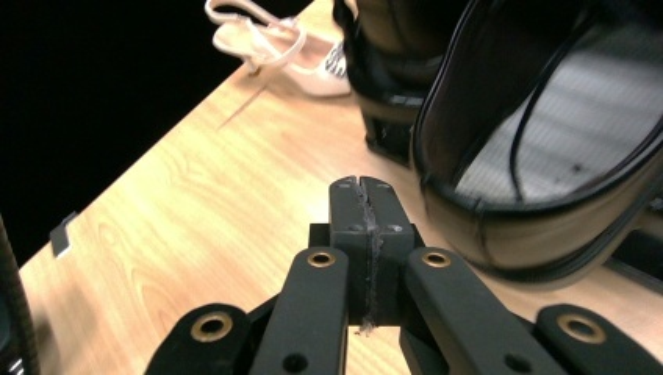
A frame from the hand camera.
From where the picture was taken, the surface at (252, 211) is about 35.9cm away.
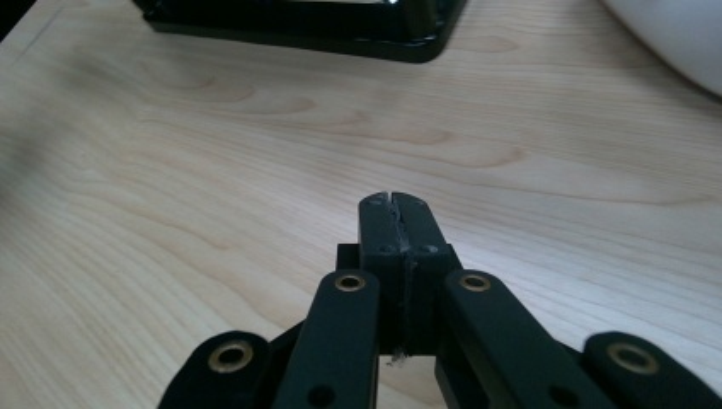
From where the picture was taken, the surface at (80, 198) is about 25.8cm away.
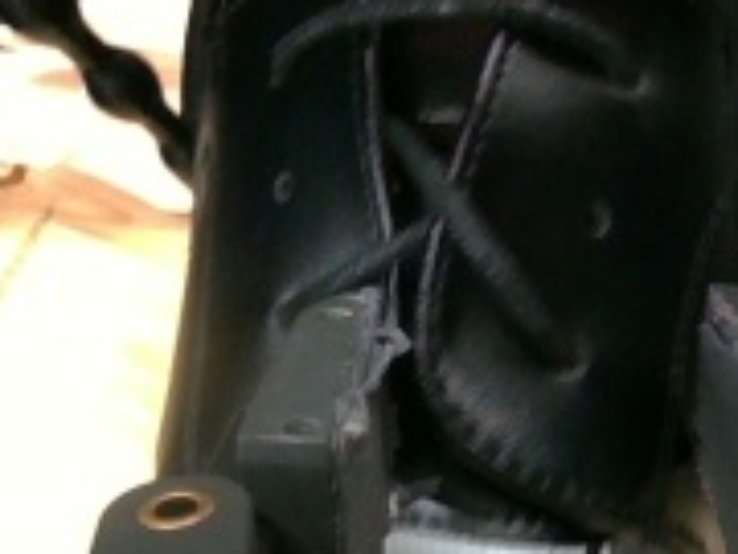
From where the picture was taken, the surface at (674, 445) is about 10.0cm away.
